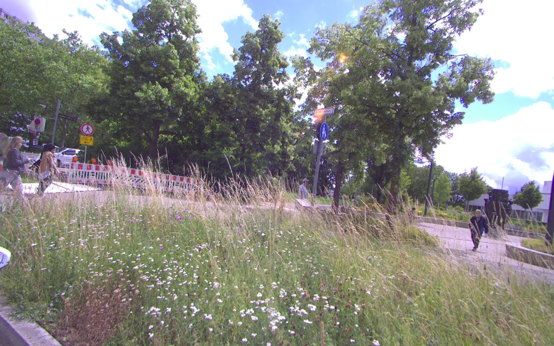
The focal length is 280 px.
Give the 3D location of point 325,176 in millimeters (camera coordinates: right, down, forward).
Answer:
(8033, -785, 48414)

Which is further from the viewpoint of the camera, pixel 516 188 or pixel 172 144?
pixel 516 188

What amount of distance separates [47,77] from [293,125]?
28354mm

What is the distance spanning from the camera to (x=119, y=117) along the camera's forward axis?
19.3 metres

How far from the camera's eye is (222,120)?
18.0 meters

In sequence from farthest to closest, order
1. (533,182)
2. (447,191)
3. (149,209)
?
(447,191) > (533,182) > (149,209)

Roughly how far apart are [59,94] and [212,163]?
25.2m

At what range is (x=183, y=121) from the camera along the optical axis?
16.7 m

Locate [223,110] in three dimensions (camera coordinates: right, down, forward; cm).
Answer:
(-346, -424, 1786)

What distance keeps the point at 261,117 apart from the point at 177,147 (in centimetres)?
646

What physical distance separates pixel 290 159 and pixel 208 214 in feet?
50.8

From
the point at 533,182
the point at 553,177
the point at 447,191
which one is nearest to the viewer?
the point at 553,177

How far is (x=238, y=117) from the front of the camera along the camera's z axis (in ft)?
58.8

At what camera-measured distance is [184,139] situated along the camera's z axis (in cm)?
2160

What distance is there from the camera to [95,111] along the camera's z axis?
51.9 ft

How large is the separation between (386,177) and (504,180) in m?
32.6

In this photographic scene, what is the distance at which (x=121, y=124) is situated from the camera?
66.6 feet

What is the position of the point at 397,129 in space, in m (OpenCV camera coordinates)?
(4.81, -2.01, 11.49)

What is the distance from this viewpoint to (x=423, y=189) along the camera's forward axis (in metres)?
71.6

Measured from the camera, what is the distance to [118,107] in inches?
761

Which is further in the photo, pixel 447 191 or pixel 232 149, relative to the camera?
pixel 447 191

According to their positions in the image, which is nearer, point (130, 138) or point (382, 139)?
point (382, 139)

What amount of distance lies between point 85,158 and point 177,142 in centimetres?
586
